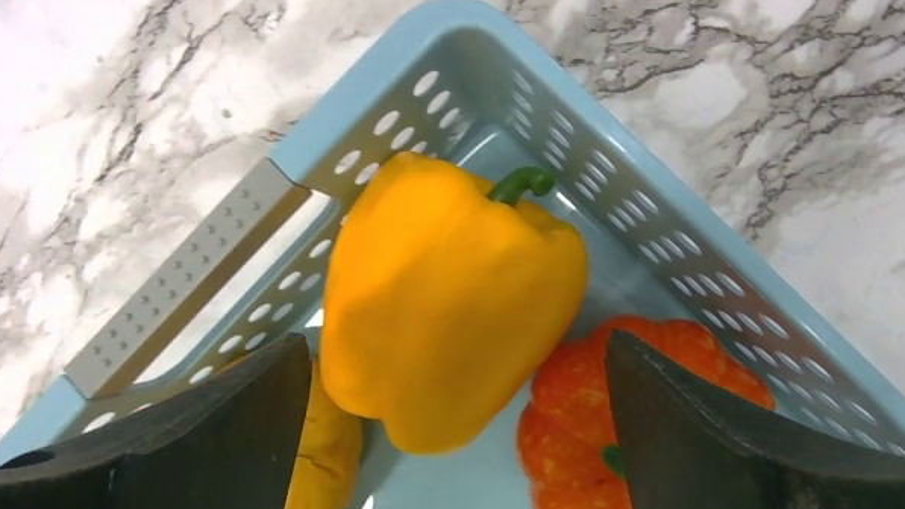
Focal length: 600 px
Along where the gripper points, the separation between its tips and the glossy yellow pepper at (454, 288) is 1.5 centimeters.
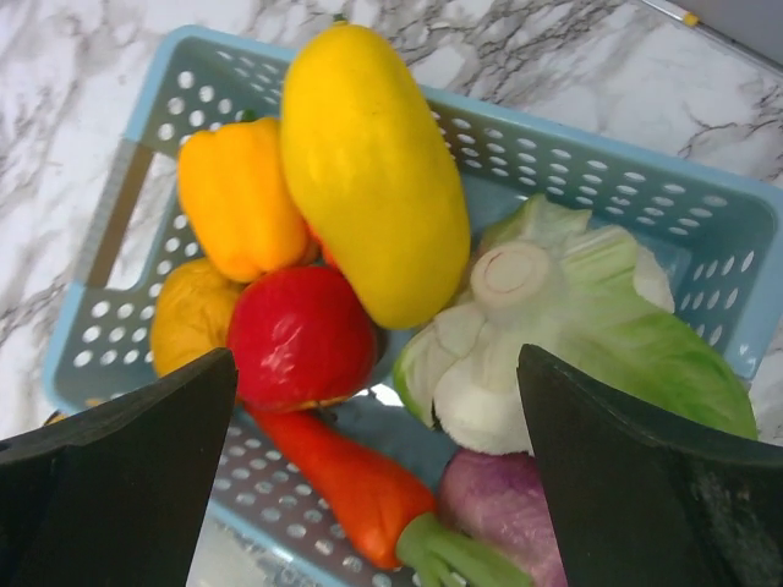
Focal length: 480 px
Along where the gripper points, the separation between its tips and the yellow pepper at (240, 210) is 10.7 centimeters.
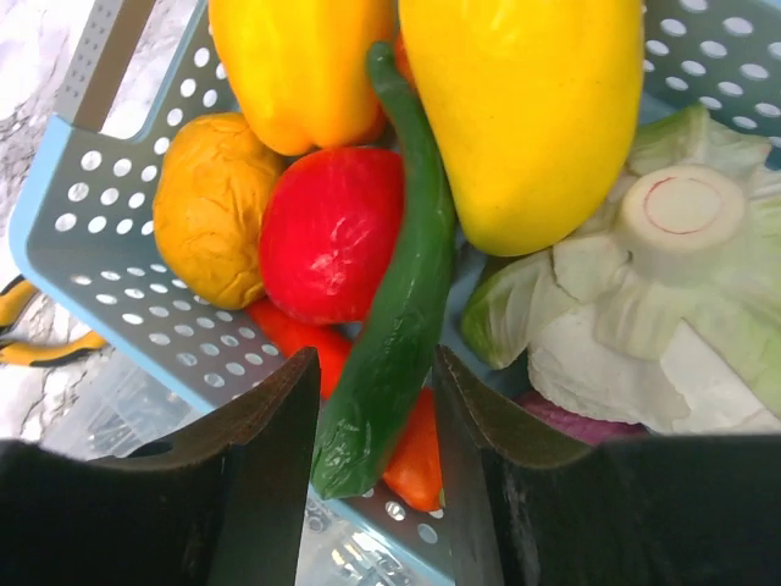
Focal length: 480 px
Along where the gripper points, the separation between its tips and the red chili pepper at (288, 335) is 5.0 centimeters.
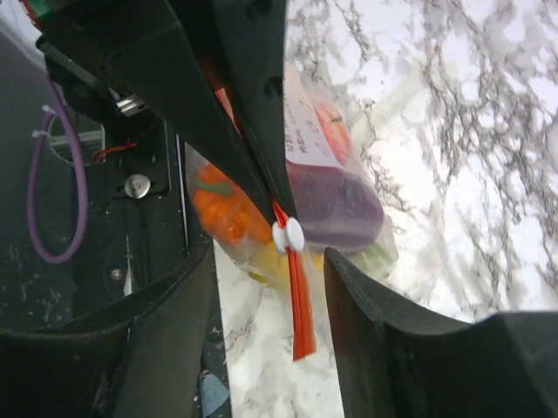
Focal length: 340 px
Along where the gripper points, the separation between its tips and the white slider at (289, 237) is 0.7 centimeters.
